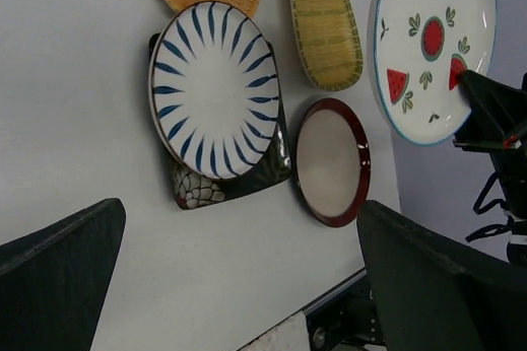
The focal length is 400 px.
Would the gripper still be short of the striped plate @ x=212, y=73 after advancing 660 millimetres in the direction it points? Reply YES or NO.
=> NO
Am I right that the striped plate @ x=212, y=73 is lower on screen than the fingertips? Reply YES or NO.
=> NO
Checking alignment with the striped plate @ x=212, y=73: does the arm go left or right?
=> left
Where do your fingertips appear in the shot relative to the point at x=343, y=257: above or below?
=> above
